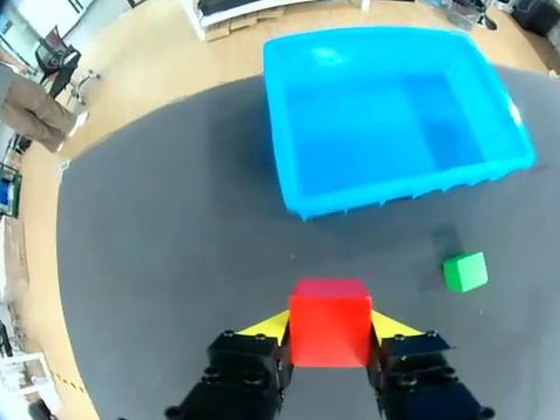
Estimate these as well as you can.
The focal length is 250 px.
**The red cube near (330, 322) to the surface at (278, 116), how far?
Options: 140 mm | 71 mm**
140 mm

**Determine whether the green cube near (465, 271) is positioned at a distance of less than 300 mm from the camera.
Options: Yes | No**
Yes

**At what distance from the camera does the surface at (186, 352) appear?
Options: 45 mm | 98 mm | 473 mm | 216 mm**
216 mm

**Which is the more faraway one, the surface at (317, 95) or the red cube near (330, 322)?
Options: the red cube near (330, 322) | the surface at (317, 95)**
the surface at (317, 95)

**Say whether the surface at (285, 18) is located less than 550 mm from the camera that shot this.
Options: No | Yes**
No

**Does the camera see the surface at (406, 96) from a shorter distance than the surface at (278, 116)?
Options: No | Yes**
No

